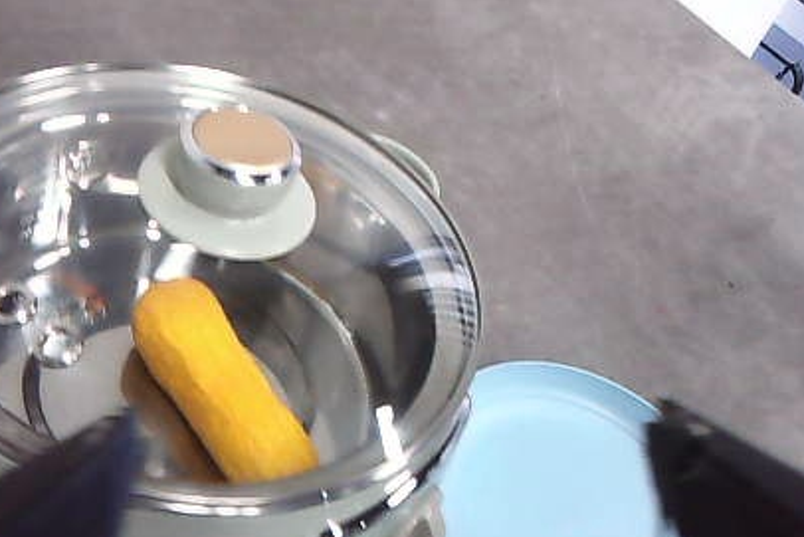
**Question:** How far is it from the fingertips to the lid @ (22, 224)?
**Answer:** 30.6 cm

